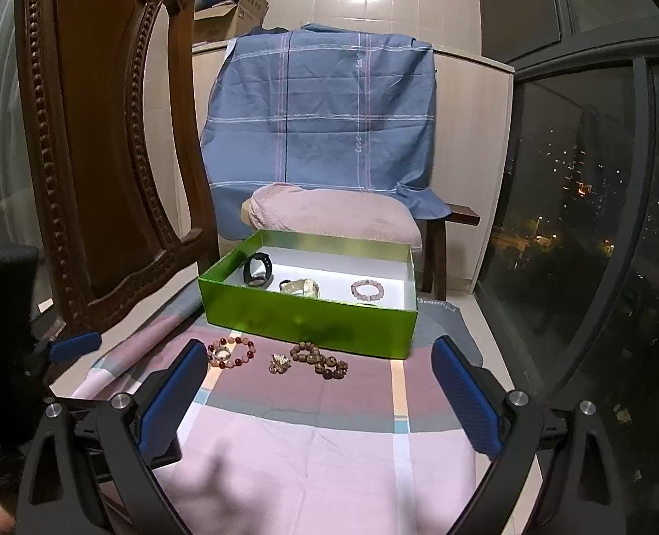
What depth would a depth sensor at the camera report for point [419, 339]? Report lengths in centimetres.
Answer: 35.3
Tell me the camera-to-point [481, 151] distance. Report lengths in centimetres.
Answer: 99.2
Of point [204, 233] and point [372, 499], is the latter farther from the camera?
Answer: No
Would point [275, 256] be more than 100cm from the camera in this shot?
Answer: No
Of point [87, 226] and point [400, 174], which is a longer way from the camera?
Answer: point [400, 174]
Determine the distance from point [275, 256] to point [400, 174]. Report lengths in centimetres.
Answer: 73.0
